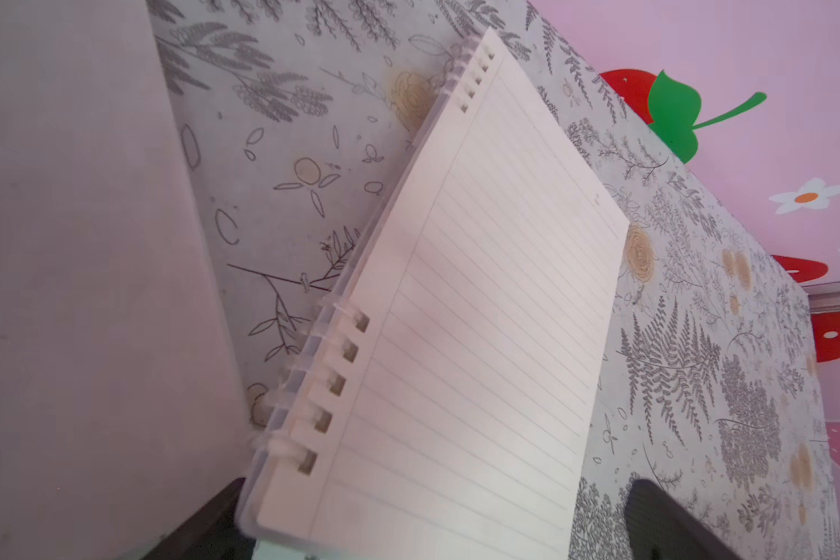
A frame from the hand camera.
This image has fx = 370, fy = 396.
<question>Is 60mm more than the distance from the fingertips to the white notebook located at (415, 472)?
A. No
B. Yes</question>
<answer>B</answer>
